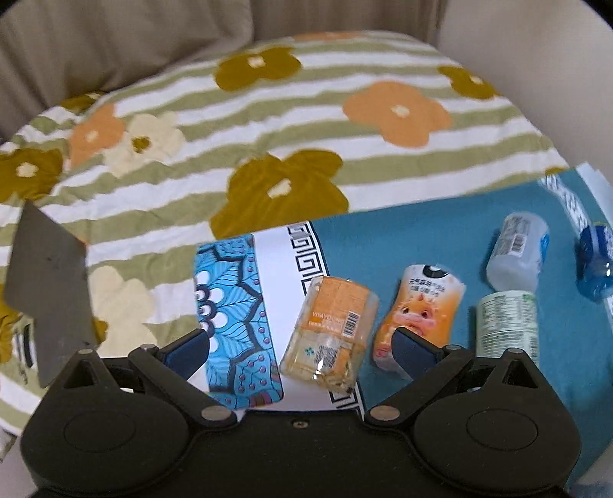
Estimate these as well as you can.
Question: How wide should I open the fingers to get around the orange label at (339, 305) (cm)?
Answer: 3.5 cm.

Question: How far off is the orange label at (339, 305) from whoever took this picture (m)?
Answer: 0.199 m.

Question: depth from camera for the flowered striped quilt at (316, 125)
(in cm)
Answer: 60.7 cm.

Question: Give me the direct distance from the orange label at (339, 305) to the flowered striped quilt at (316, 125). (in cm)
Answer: 54.0 cm.

